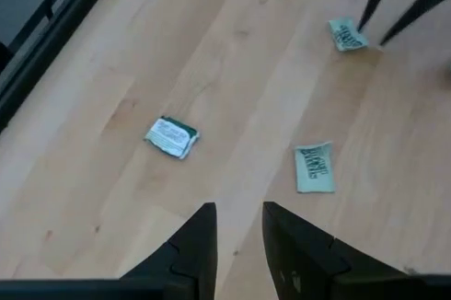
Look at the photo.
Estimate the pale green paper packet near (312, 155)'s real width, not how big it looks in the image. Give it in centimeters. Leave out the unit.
3.4
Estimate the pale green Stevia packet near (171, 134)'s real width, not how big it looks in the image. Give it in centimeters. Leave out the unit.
4.7
